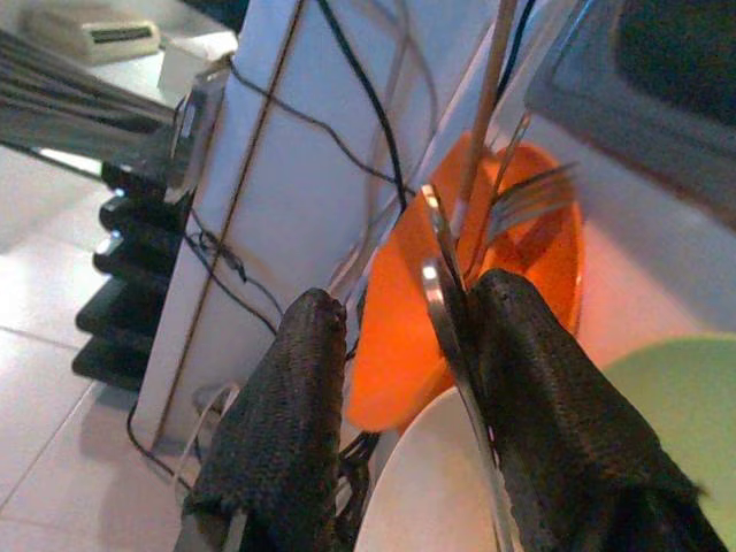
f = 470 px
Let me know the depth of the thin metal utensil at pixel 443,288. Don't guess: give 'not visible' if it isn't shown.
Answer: Estimated at 83 mm.
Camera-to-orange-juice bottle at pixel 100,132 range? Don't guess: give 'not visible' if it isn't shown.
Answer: not visible
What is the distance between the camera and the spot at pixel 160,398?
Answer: 614 mm or so.
